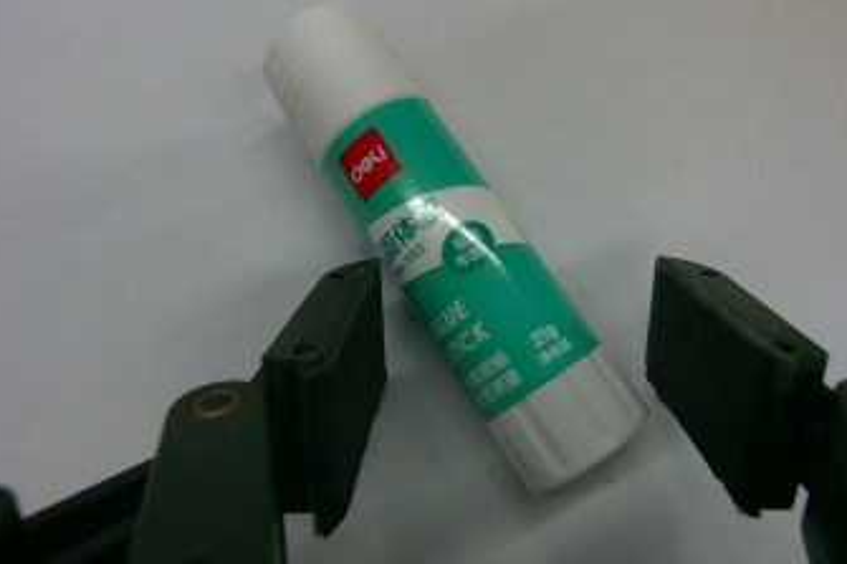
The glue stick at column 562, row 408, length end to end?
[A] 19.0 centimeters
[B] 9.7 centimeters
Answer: B
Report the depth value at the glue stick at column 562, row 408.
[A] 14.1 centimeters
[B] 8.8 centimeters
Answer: B
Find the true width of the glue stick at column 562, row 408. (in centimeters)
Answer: 2.3 centimeters
